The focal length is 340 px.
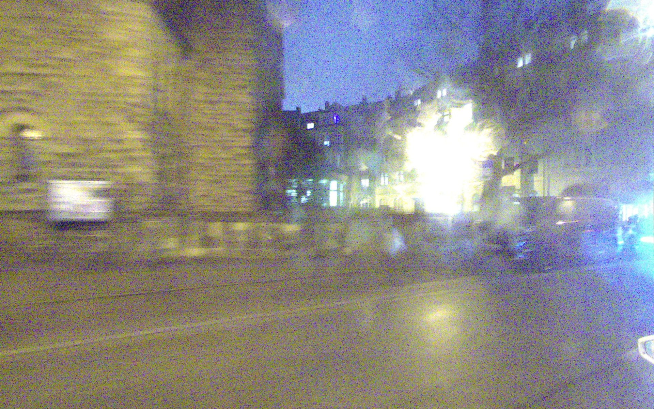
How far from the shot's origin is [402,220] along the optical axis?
1121cm

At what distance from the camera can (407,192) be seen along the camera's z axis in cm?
5044

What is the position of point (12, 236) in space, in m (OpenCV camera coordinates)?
(-8.05, 0.71, 8.53)

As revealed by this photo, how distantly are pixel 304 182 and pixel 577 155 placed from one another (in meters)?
28.2

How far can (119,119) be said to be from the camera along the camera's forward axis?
8.90 meters

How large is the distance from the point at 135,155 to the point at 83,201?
165 centimetres

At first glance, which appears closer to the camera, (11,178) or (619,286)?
(619,286)

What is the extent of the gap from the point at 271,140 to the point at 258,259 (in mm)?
9692

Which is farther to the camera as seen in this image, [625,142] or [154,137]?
[625,142]

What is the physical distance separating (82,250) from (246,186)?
17.1 feet

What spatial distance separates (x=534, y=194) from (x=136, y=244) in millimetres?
36341

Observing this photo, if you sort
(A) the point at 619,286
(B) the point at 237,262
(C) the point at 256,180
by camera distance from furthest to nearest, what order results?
(C) the point at 256,180
(B) the point at 237,262
(A) the point at 619,286

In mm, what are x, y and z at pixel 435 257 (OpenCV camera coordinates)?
(3019, 1374, 9524)

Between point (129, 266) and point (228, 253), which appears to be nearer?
point (129, 266)

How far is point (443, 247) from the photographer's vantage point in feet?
39.2

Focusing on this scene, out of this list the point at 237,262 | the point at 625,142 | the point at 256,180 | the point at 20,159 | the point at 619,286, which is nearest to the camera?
the point at 619,286

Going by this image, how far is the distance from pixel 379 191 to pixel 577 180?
29386 mm

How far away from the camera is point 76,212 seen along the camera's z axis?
8497 mm

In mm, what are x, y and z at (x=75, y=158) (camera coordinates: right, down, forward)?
(-6619, -1208, 8743)

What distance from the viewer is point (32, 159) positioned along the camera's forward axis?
34.0 feet

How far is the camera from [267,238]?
9.08m

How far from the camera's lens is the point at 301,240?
11.1 m

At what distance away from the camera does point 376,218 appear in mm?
10691
